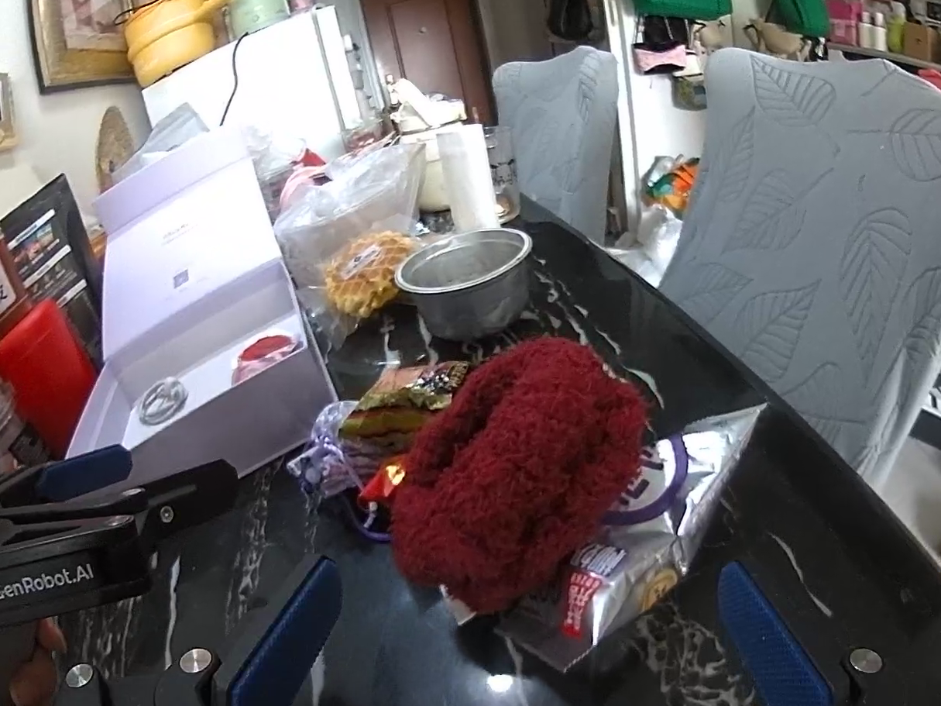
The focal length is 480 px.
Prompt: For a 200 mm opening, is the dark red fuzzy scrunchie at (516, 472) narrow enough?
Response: Yes

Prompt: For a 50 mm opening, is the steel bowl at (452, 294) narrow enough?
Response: No

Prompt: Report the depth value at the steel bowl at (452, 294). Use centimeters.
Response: 28.7 cm

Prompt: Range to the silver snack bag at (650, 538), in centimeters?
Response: 15.2 cm

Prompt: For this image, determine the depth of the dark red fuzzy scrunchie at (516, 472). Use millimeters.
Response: 136 mm

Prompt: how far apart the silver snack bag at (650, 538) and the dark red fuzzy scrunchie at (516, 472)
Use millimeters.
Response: 53 mm

